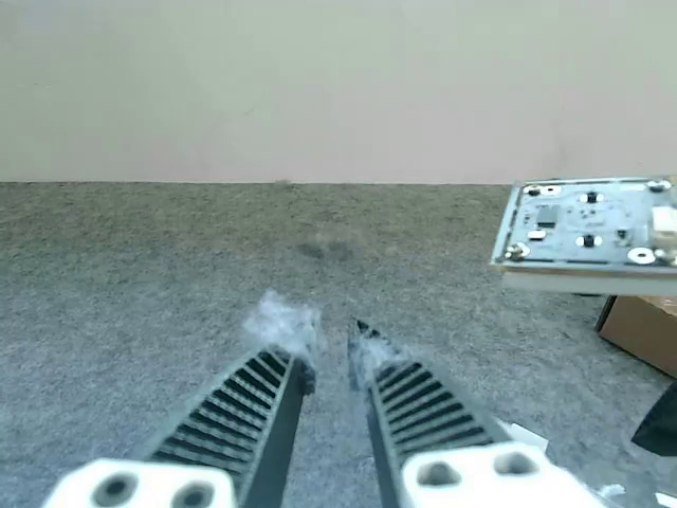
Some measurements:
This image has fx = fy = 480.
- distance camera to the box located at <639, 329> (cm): 27.9
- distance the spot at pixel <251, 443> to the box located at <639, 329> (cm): 26.9
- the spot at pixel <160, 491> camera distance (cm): 7.1
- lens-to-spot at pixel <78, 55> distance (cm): 38.3
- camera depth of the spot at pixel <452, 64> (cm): 40.4
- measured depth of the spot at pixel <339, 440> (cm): 23.6
